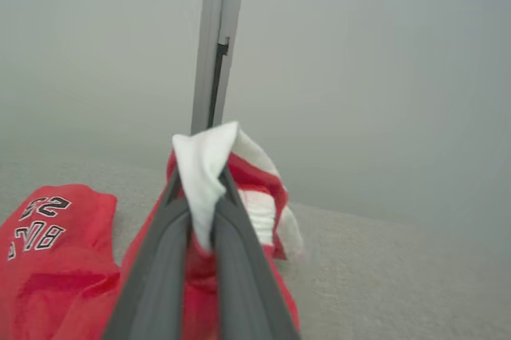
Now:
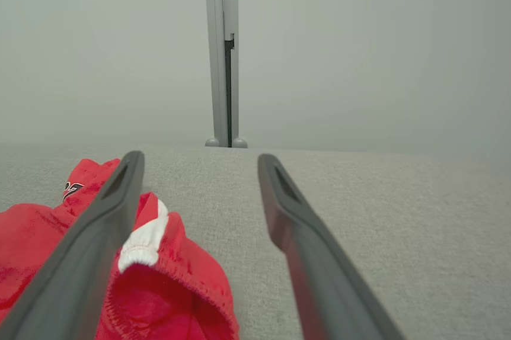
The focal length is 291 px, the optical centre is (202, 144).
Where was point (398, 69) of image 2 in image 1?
[406, 115]
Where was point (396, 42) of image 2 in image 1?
[412, 85]
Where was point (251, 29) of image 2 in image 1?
[250, 38]
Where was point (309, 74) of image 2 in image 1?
[307, 102]
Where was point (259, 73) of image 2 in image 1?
[251, 90]
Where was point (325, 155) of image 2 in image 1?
[310, 223]
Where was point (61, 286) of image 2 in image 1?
on the gripper
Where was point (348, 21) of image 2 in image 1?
[363, 49]
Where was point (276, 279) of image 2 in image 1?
out of view
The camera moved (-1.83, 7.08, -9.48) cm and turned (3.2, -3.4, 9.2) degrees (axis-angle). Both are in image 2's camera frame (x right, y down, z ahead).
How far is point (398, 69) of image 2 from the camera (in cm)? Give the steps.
Same point in image 1: (406, 115)
Lens distortion: small
Corrected for the turn = (406, 115) rotated by (-3.2, 3.4, -9.2) degrees = (425, 96)
Parallax in x = 425 - 398 = 27 px
Pixels from centre = 425 - 202 = 223 px
Depth = (focal length * move right - pixels from centre * move ahead) / parallax = (291 * (-1.83) - 223 * (-9.48)) / 27 = (-532.53 - (-2114.04)) / 27 = 1581.51 / 27 = 58.6 cm
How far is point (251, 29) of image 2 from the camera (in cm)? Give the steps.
Same point in image 1: (250, 38)
Lens distortion: small
Corrected for the turn = (250, 38) rotated by (-3.2, 3.4, -9.2) degrees = (251, 47)
Parallax in y = 47 - 29 = 18 px
Pixels from centre = 47 - 144 = -97 px
Depth = (focal length * move down - pixels from centre * move ahead) / parallax = (291 * 7.08 - (-97) * (-9.48)) / 18 = (2060.28 - 919.56) / 18 = 1140.72 / 18 = 63.4 cm
